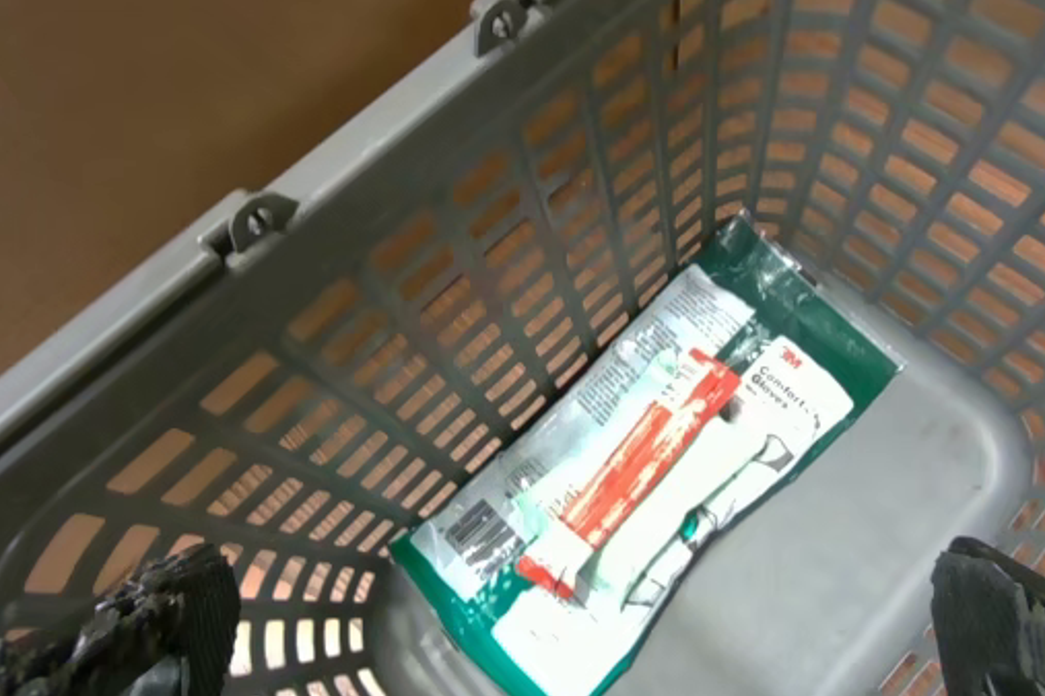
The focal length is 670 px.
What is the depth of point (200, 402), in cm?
21.3
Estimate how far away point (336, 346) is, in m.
0.25
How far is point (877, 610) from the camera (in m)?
0.36
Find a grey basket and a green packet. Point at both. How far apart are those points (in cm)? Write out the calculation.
Grey basket: pixel (967, 128), depth: about 28.0 cm
Green packet: pixel (738, 318), depth: about 40.5 cm
Offset across the image: about 10.2 cm
Depth offset = 40.5 - 28.0 = 12.5 cm
Straight-line distance = sqrt(offset across the image^2 + depth offset^2) = sqrt(10.2^2 + 12.5^2) = 16.1 cm
